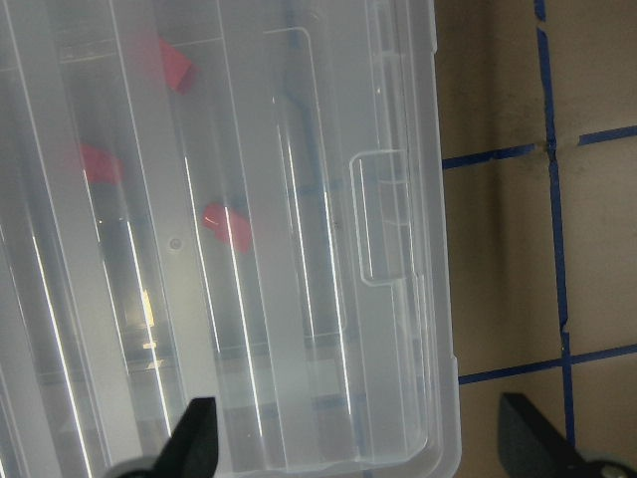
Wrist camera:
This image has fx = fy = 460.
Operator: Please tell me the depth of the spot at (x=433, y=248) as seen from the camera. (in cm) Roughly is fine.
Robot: It's about 31 cm away.
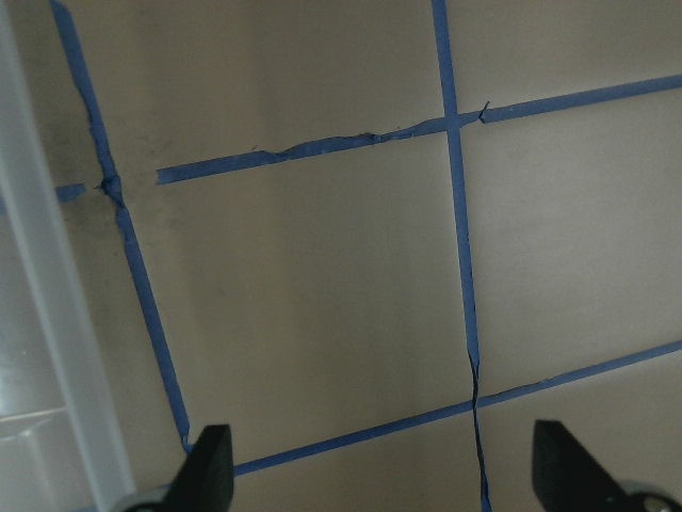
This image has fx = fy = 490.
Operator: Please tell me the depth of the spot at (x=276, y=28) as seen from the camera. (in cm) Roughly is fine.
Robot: It's about 32 cm away.
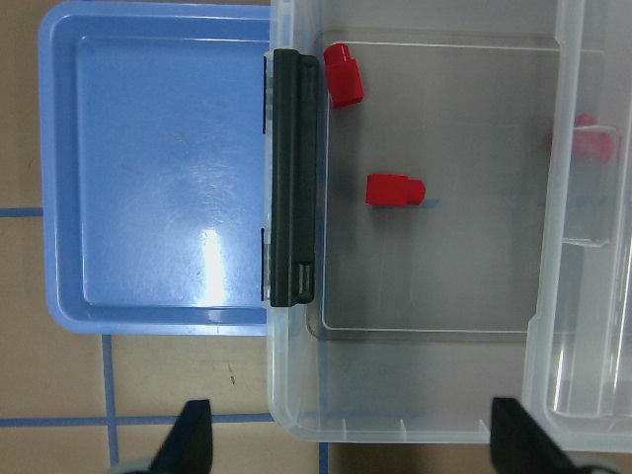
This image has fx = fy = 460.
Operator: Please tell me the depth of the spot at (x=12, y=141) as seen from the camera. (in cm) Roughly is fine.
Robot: It's about 48 cm away.
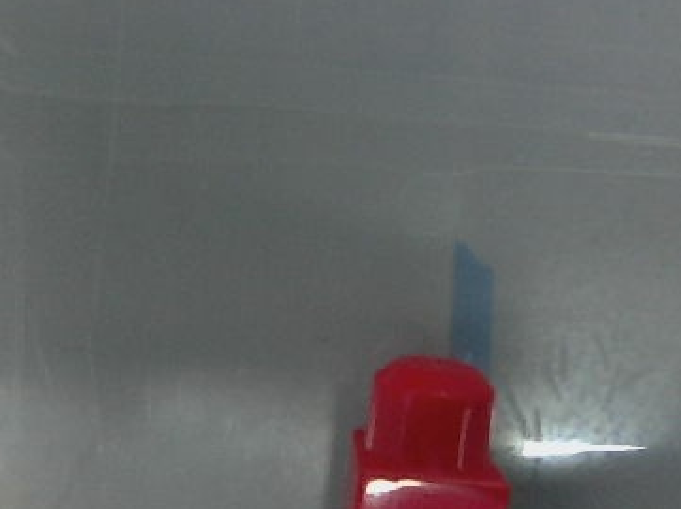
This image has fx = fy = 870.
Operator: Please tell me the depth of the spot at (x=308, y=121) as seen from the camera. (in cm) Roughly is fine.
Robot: It's about 21 cm away.
